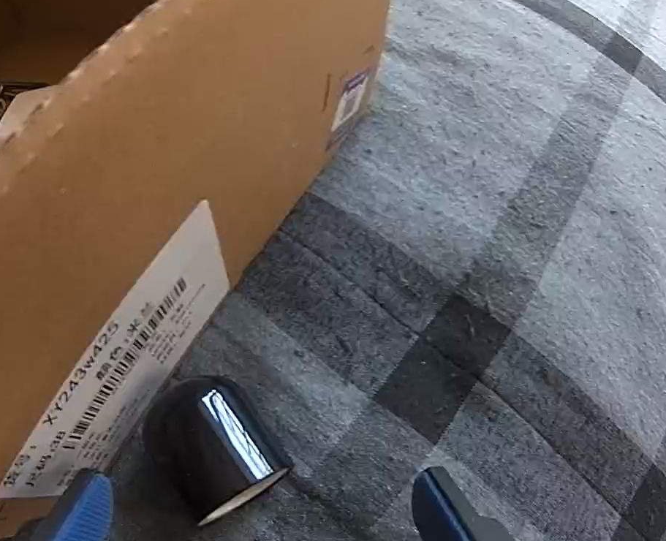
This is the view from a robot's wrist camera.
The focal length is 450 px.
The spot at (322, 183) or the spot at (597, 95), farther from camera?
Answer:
spot at (597, 95)
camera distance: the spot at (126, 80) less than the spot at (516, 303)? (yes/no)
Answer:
yes
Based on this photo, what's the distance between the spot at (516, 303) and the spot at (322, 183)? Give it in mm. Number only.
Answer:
94
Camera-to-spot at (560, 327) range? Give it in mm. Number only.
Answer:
167
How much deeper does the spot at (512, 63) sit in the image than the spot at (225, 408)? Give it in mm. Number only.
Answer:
113
